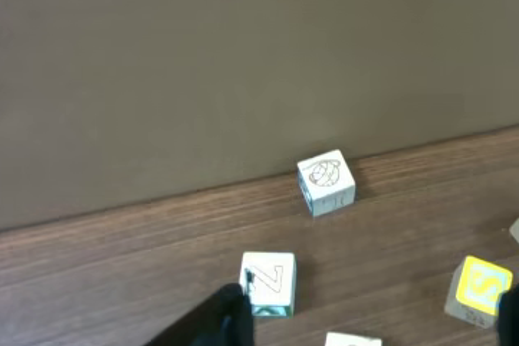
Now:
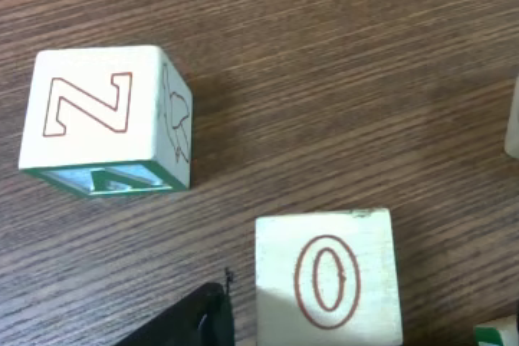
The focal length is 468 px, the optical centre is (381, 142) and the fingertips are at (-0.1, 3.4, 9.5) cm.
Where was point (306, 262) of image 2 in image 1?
out of view
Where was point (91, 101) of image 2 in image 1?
[266, 277]
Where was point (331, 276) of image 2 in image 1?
out of view
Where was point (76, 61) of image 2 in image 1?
[260, 258]
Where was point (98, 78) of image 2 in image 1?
[269, 267]
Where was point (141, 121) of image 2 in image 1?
[286, 288]
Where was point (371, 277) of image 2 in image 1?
out of view
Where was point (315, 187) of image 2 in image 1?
[351, 320]
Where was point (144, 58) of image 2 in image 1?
[288, 259]
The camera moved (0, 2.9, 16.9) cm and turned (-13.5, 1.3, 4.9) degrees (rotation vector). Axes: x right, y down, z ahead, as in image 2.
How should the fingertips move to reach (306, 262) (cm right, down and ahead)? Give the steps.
Same point in image 1: out of view, so can't triangulate
Estimated depth ≈ 10.4 cm
Right of the camera = (x - centre x) × depth / focal length = (306 - 381) × 10.4 / 468 = -1.7 cm
Down from the camera = (y - centre y) × depth / focal length = (262 - 142) × 10.4 / 468 = 2.7 cm
From the fingertips = (right, down, depth) - fingertips = (-1.7, 2.7, 10.4) - (-0.1, 3.4, 9.5) = (-1.6, -0.7, 0.9) cm
Between the fingers? maybe
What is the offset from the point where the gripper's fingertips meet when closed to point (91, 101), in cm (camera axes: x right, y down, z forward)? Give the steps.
Same point in image 1: (266, 277)
Lens distortion: small
Without the rotation = (266, 277) rotated by (13.5, -1.3, -4.9) degrees = (267, 173)
Shift in x = 267 - 91 = 176 px
Pixels from centre = 267 - 381 = -114 px
Depth = (focal length × move right - pixels from centre × move ahead) / shift = (468 × 0 - (-114) × 16.9) / 176 = (0 - (-1926.6)) / 176 = 1926.6 / 176 = 10.9 cm
Right of the camera = (x - centre x) × depth / focal length = (91 - 381) × 10.9 / 468 = -6.8 cm
Down from the camera = (y - centre y) × depth / focal length = (101 - 142) × 10.9 / 468 = -1.0 cm
From the fingertips = (right, down, depth) - fingertips = (-6.8, -1.0, 10.9) - (-0.1, 3.4, 9.5) = (-6.7, -4.4, 1.4) cm
Between the fingers? no
